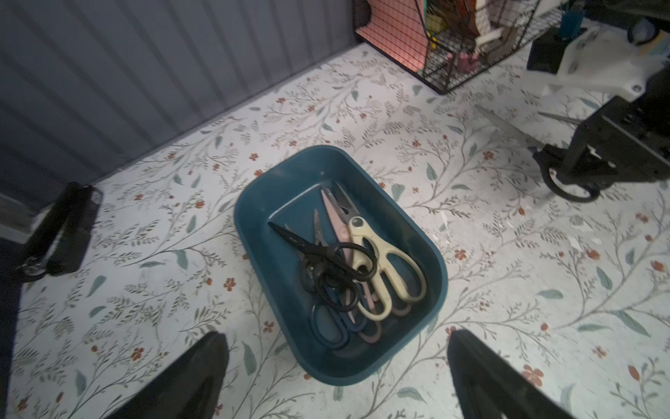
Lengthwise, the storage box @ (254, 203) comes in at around 24.5 centimetres.
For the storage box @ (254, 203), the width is 16.6 centimetres.
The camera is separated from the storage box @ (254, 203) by 31.8 centimetres.
